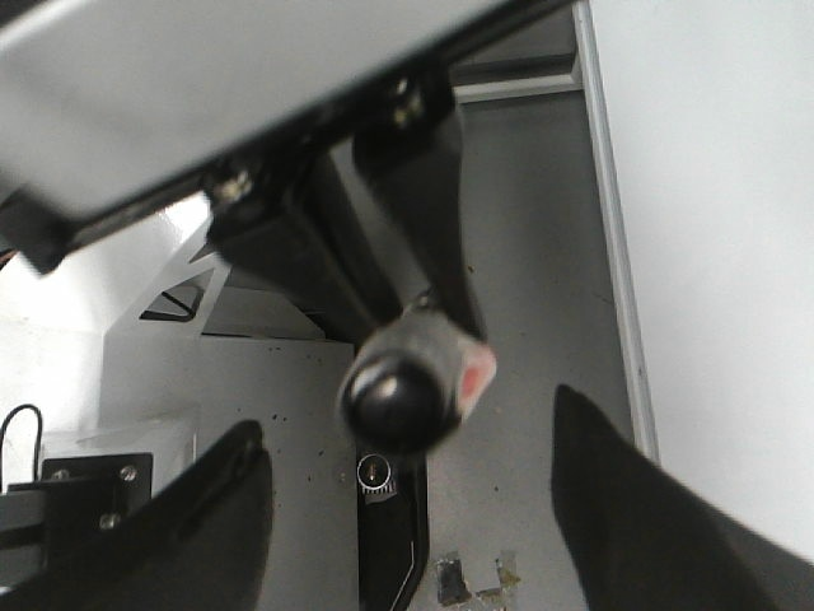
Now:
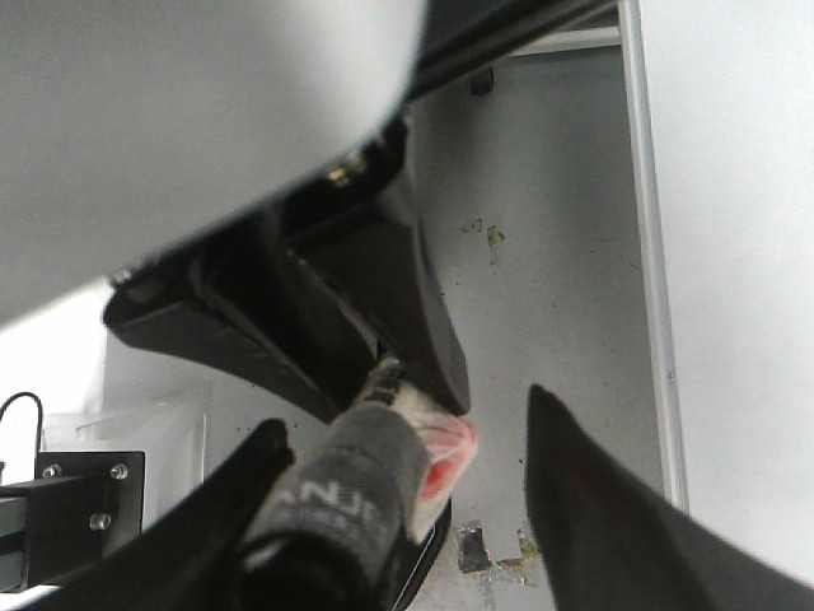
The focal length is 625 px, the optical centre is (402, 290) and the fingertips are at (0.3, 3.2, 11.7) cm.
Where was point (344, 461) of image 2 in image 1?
[415, 330]
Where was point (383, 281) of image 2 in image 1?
[433, 214]
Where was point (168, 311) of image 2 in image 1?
[266, 229]
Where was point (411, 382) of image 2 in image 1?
[443, 310]
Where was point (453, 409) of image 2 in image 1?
[476, 334]
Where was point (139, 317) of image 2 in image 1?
[243, 233]
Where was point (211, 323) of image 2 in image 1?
[295, 244]
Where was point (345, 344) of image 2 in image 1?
[383, 286]
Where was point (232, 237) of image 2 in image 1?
[315, 168]
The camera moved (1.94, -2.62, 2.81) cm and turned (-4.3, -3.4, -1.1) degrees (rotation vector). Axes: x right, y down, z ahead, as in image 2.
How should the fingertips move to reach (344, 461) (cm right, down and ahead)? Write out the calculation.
Match in image 1: (415, 330)
Lens distortion: small
With the camera's turn undone = (415, 330) rotated by (4.3, 3.4, 1.1) degrees = (452, 284)
Disparity in y = 284 - 461 = -177 px
Pixels from centre = 284 - 290 = -6 px
Depth = (focal length * move down - pixels from centre * move ahead) / disparity = (625 * (-2.62) - (-6) * 2.81) / (-177) = (-1637.5 - (-16.86)) / (-177) = -1620.64 / (-177) = 9.2 cm
Right of the camera = (x - centre x) * depth / focal length = (344 - 402) * 9.2 / 625 = -0.9 cm
Down from the camera = (y - centre y) * depth / focal length = (461 - 290) * 9.2 / 625 = 2.5 cm
From the fingertips = (right, down, depth) - fingertips = (-0.9, 2.5, 9.2) - (0.3, 3.2, 11.7) = (-1.2, -0.7, -2.5) cm
Would closing now pinch that exact spot? maybe
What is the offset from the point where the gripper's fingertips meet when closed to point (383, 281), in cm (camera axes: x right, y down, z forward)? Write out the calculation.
Match in image 1: (433, 214)
Lens distortion: small
With the camera's turn undone = (433, 214) rotated by (4.3, 3.4, 1.1) degrees = (473, 166)
Disparity in y = 166 - 281 = -115 px
Pixels from centre = 166 - 290 = -124 px
Depth = (focal length * move down - pixels from centre * move ahead) / disparity = (625 * (-2.62) - (-124) * 2.81) / (-115) = (-1637.5 - (-348.44)) / (-115) = -1289.06 / (-115) = 11.2 cm
Right of the camera = (x - centre x) * depth / focal length = (383 - 402) * 11.2 / 625 = -0.3 cm
Down from the camera = (y - centre y) * depth / focal length = (281 - 290) * 11.2 / 625 = -0.2 cm
From the fingertips = (right, down, depth) - fingertips = (-0.3, -0.2, 11.2) - (0.3, 3.2, 11.7) = (-0.6, -3.4, -0.5) cm
Would closing now pinch that exact spot? no
